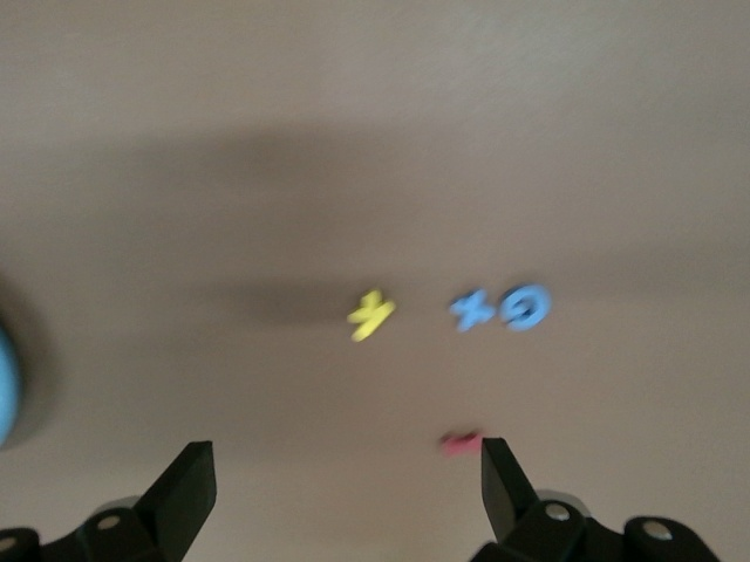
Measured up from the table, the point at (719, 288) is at 0.0 centimetres.
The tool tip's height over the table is 17.6 centimetres.
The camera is 30.7 centimetres above the table.
